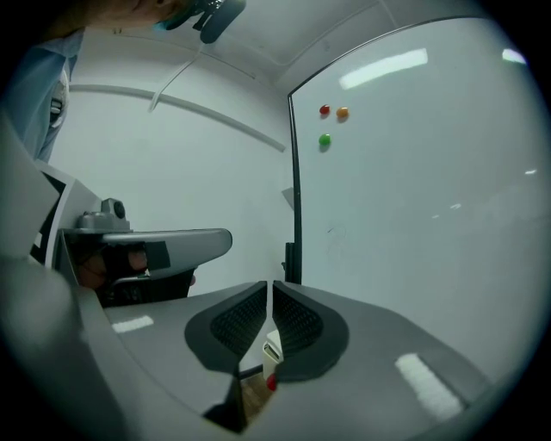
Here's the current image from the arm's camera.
how much further back is point (270,168) compared to point (344,137)
(Unit: cm) Just the number.
93
Compare point (219,173) with point (386,139): which one is closer to the camera?
point (386,139)
What is the true 3D distance from point (223,188) to point (213,177) in cm? Just the number.
10
Does point (223,188) lie beyond 60 cm of the camera?
yes
Can you tell if point (239,221) is more than 57 cm away from the camera?
yes
